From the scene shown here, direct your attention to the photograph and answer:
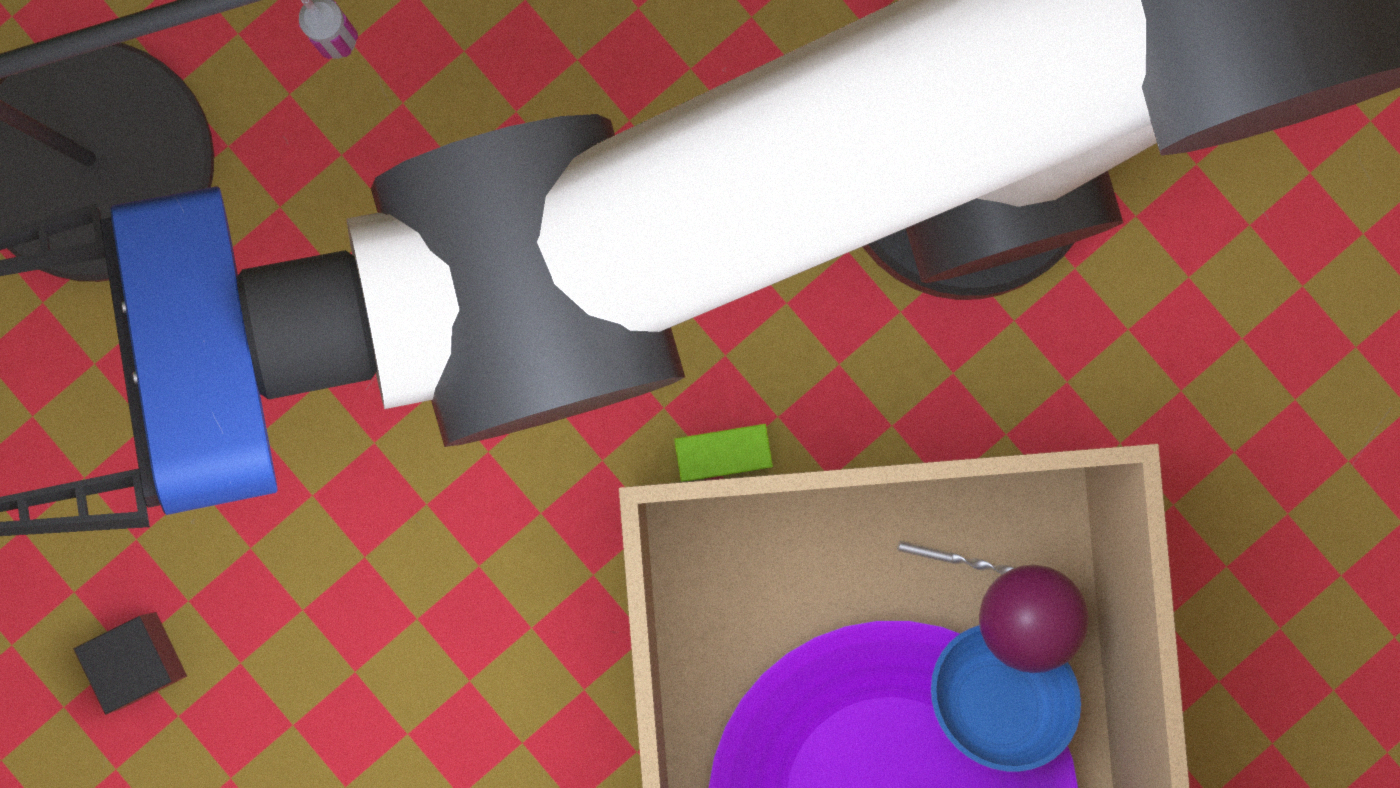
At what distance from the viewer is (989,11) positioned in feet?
2.737

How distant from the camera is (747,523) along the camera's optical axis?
1.266 m

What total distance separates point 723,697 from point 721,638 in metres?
0.032

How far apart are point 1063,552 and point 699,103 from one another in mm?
457

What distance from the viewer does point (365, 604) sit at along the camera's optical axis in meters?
1.267

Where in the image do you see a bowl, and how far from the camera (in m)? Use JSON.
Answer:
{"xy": [1002, 706], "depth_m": 1.228}

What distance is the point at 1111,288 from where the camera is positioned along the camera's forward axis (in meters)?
1.275

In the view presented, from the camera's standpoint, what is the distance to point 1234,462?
127.1 centimetres

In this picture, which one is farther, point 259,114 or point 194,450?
point 259,114

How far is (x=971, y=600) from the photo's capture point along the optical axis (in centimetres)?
126.4

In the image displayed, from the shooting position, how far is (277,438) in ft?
4.172

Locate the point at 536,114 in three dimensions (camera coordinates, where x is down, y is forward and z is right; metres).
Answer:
(-0.156, 1.280, -0.091)

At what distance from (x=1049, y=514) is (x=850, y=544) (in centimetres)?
11.1

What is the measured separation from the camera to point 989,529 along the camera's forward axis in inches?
49.85

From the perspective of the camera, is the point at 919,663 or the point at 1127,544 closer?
the point at 1127,544

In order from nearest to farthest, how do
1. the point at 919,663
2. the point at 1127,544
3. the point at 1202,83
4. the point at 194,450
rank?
1. the point at 1202,83
2. the point at 194,450
3. the point at 1127,544
4. the point at 919,663

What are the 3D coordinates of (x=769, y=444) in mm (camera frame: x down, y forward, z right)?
(28, 1271, 39)

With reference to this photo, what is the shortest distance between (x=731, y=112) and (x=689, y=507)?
16.34 inches

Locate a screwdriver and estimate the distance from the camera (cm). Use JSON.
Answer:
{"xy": [327, 28], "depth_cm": 106.8}
